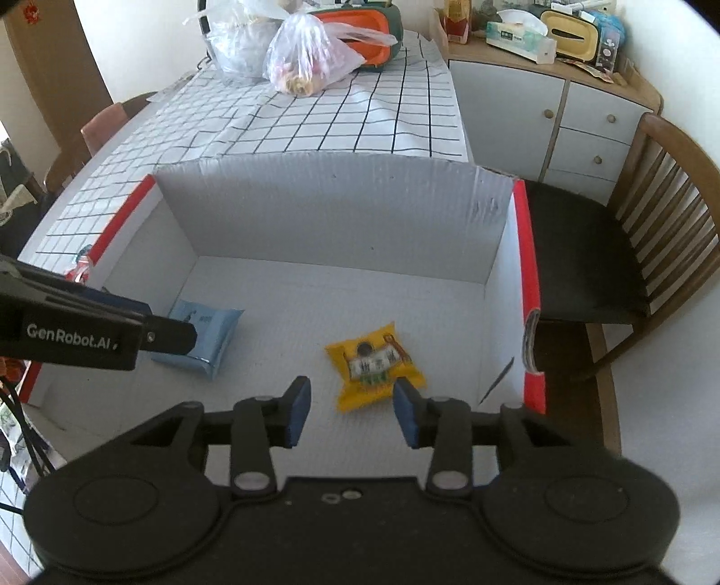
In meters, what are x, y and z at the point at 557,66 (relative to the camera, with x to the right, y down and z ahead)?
(0.495, -0.584, 0.542)

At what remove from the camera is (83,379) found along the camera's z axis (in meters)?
0.180

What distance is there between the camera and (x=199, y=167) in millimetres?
217

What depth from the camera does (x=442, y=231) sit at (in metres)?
0.221

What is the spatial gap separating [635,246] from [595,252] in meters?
0.159

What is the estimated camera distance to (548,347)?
0.957 meters

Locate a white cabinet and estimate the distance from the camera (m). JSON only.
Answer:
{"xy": [549, 108], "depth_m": 0.594}

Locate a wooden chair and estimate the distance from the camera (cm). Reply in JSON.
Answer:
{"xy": [630, 243], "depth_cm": 66.2}

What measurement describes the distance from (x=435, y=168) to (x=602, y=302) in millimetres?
637

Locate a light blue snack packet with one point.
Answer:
[203, 338]

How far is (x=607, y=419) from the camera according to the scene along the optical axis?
77.7 centimetres

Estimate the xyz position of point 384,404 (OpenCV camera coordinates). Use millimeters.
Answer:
(21, 66, 218)

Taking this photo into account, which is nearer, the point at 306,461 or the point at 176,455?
the point at 176,455

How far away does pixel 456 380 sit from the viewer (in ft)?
0.724

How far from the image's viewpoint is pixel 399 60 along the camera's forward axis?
586 millimetres

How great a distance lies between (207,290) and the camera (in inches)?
11.24

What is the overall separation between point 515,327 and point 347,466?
0.440 ft

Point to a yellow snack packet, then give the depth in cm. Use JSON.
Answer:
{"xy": [374, 365], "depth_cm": 20.8}

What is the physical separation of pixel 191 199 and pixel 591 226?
2.938 feet

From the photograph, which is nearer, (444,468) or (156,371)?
(444,468)

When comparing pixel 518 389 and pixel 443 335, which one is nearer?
pixel 518 389

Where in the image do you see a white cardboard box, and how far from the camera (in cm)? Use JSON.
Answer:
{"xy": [333, 212], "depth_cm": 23.1}
